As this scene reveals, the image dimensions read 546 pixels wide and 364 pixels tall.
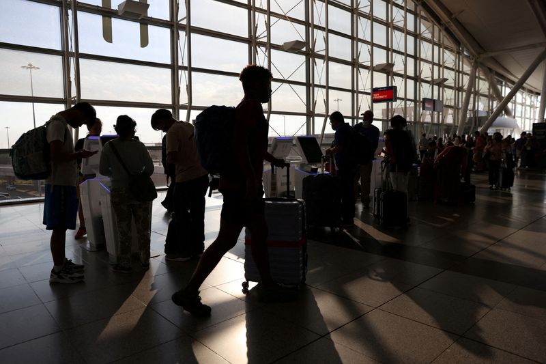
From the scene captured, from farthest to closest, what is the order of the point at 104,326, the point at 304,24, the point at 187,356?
1. the point at 304,24
2. the point at 104,326
3. the point at 187,356

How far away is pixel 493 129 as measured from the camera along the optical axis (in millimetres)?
30125

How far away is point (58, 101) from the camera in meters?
8.00

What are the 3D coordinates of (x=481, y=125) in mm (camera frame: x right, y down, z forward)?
(13939, -3787, 26453)

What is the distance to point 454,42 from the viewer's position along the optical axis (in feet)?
74.0

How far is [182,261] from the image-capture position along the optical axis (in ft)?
11.8

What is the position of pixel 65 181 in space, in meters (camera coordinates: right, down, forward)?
(-1.53, -0.01, 2.92)

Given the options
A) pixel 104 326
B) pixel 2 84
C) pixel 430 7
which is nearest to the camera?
pixel 104 326

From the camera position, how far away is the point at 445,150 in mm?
6863

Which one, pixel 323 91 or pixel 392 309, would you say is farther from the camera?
pixel 323 91

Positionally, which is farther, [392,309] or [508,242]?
[508,242]

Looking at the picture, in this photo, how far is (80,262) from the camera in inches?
142

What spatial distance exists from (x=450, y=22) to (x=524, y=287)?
847 inches

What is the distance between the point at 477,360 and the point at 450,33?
24.2 m

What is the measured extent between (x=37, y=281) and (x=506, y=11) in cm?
2118

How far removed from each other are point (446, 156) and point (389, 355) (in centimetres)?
569

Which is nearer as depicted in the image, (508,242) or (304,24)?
(508,242)

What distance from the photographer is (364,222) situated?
531 centimetres

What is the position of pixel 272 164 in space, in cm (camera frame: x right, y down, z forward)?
(0, -13, 305)

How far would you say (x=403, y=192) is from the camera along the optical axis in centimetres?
514

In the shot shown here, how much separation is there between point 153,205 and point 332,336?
567cm

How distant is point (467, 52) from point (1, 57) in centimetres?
2464

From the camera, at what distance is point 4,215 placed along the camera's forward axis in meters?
6.27
